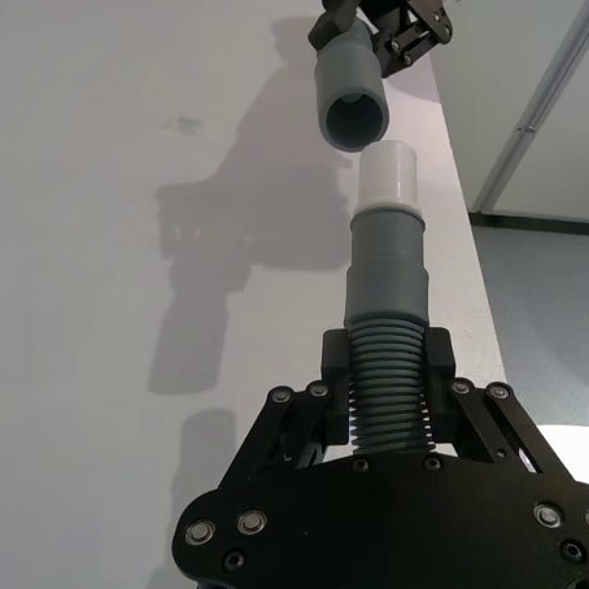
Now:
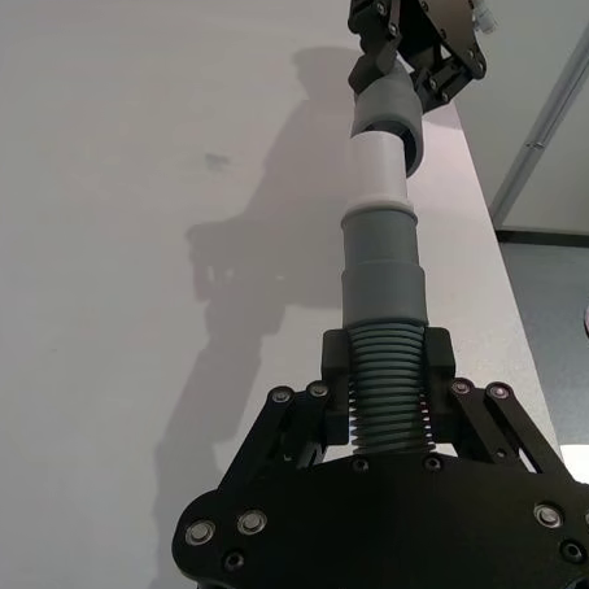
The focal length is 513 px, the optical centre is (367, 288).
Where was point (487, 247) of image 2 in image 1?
[455, 216]
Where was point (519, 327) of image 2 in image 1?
[481, 294]
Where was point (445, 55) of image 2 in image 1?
[412, 19]
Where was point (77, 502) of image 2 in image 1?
[33, 443]
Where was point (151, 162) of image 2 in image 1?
[123, 124]
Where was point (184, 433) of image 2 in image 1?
[143, 383]
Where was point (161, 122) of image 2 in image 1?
[135, 86]
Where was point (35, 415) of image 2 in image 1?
out of view
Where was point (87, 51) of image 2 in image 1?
[63, 13]
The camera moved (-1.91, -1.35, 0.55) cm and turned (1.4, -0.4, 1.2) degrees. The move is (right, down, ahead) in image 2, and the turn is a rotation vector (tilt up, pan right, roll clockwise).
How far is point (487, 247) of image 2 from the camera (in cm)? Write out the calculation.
In image 1: (455, 216)
Lens distortion: small
Corrected for the turn = (455, 216) rotated by (-1.4, 0.4, -1.2) degrees = (457, 227)
Parallax in x = 457 − 487 = -30 px
Pixels from centre = 457 − 367 = 90 px
Depth = (focal length × move right − pixels from centre × move ahead) / parallax = (513 × (-1.91) − 90 × 0.55) / (-30) = (-979.83 − 49.5) / (-30) = -1029.33 / (-30) = 34.3 cm
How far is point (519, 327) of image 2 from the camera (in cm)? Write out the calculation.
In image 1: (481, 294)
Lens distortion: small
Corrected for the turn = (481, 294) rotated by (-1.4, 0.4, -1.2) degrees = (485, 304)
Parallax in x = 485 − 519 = -34 px
Pixels from centre = 485 − 367 = 118 px
Depth = (focal length × move right − pixels from centre × move ahead) / parallax = (513 × (-1.91) − 118 × 0.55) / (-34) = (-979.83 − 64.9) / (-34) = -1044.73 / (-34) = 30.7 cm
